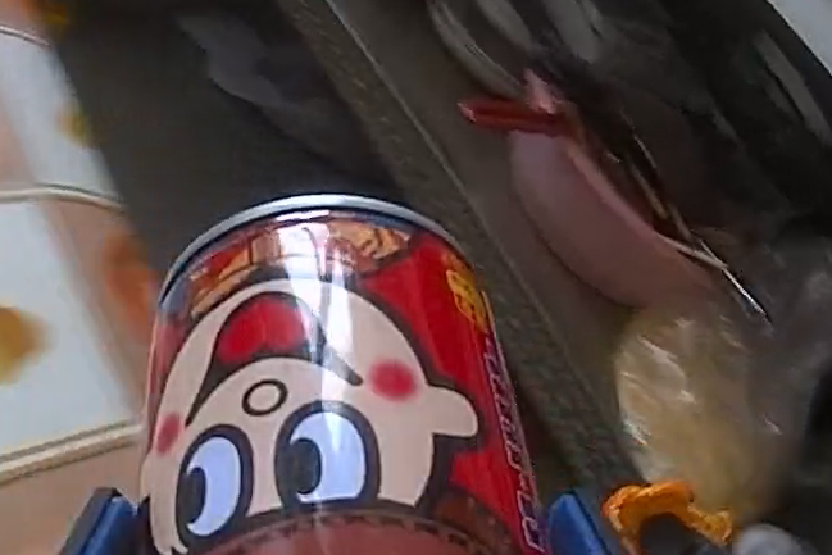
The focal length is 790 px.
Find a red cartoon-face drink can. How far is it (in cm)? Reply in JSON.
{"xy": [340, 514], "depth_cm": 9.1}
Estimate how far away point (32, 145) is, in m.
0.286
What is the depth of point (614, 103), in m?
0.638
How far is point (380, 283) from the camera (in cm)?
11.2
